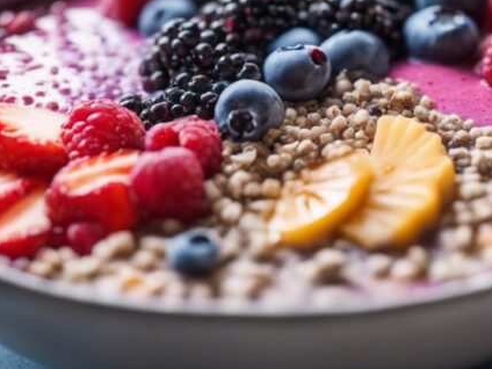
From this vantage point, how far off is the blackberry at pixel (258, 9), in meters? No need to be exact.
0.38

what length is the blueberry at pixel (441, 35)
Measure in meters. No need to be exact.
0.02

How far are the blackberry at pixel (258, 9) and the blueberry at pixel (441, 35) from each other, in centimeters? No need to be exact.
4

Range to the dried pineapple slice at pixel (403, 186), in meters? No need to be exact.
0.33

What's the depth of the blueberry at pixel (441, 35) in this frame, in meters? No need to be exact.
0.38

